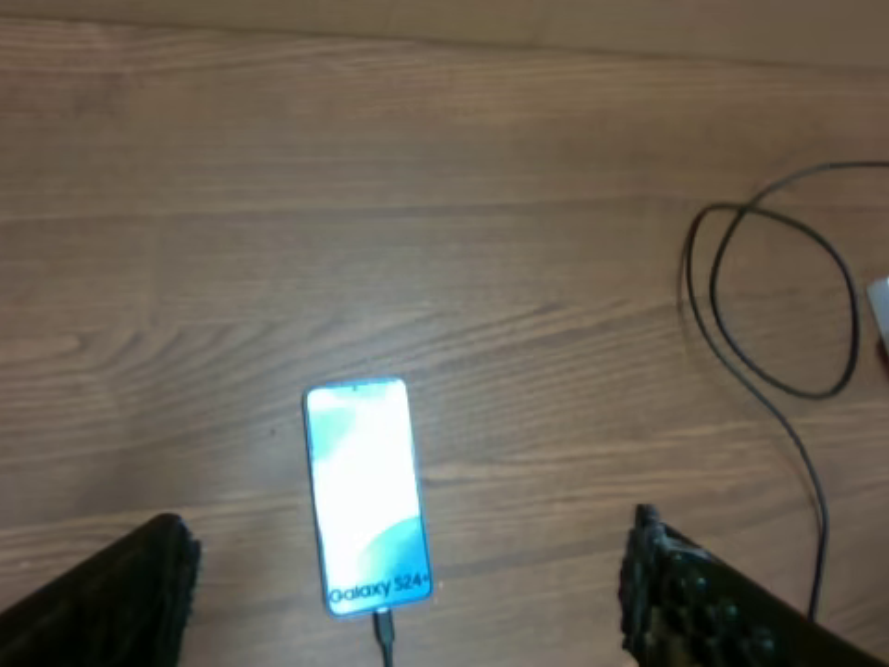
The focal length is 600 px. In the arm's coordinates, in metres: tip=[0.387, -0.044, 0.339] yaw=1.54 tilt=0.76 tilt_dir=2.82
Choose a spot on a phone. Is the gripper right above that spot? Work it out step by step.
Phone: at (371, 530)
Where the gripper would land: (281, 509)
Offset right in the picture ≈ 0.062 m
Offset up in the picture ≈ -0.013 m
Picture right, in the arm's axes = (cos(yaw), sin(yaw)) = (cos(1.54), sin(1.54)) = (0.031, 1.000)
Picture up, in the arm's axes = (-sin(yaw), cos(yaw)) = (-1.000, 0.031)
Move = offset right × picture right + offset up × picture up = 0.062 × (0.031, 1.000) + (-0.013) × (-1.000, 0.031) = (0.015, 0.062) m
New position = tip + move = (0.387, -0.044) + (0.015, 0.062) = (0.402, 0.018) m
Distance to move = √(0.015² + 0.062²) = 0.064 m
Lined up (within 0.02 m)? 0.064 ≥ 0.02, so no
